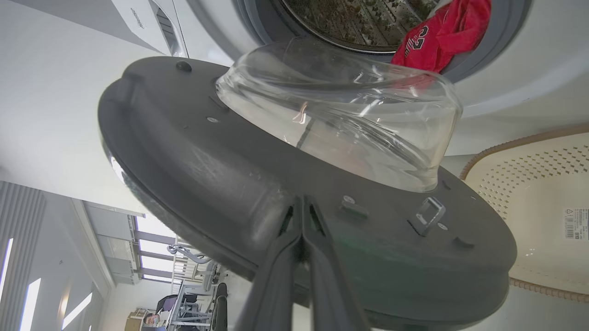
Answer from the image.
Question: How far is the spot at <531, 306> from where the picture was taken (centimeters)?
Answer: approx. 41.9 cm

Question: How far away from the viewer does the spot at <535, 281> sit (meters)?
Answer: approx. 0.318 m

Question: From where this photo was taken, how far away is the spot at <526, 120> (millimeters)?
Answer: approx. 354 mm

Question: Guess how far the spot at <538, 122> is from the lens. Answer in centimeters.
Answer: approx. 34.8 cm

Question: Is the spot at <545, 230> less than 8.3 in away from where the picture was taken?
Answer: no

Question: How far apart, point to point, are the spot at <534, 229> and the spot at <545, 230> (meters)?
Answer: approx. 0.019 m

